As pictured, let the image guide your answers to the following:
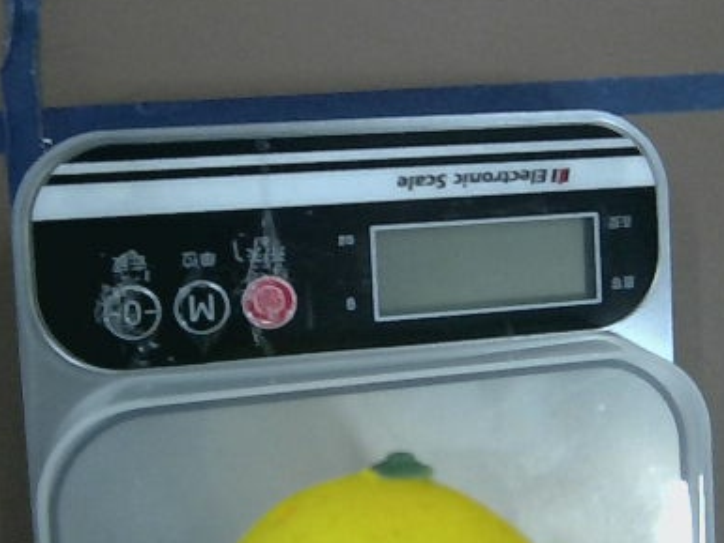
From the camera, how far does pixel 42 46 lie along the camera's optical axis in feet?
0.667

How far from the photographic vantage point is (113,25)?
0.206m

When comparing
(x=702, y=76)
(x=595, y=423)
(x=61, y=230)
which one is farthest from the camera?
(x=702, y=76)

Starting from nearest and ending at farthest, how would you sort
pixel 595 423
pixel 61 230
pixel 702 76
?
pixel 61 230 < pixel 595 423 < pixel 702 76

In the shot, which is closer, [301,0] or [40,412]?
[40,412]

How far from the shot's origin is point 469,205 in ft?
0.669

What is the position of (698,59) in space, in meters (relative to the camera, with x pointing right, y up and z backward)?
(0.091, 0.057, -0.235)

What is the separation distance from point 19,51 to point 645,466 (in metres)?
0.179

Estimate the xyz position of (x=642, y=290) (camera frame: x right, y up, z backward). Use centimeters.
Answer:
(6.9, -0.5, -21.5)

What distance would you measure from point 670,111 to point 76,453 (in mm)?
171

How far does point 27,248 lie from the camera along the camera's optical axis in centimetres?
18.7

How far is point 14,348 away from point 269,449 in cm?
6.5

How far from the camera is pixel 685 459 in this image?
217 mm

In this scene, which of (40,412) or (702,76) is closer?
(40,412)

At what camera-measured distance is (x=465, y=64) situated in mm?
222

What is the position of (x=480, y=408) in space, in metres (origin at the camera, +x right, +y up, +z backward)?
(0.028, -0.032, -0.204)

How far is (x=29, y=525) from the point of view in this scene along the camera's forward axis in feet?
0.674

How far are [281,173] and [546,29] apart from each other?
3.29 inches

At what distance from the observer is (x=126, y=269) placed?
0.190 meters

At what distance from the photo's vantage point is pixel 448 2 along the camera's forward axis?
22.1 centimetres

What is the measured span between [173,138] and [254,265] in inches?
1.31

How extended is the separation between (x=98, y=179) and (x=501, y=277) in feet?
0.308
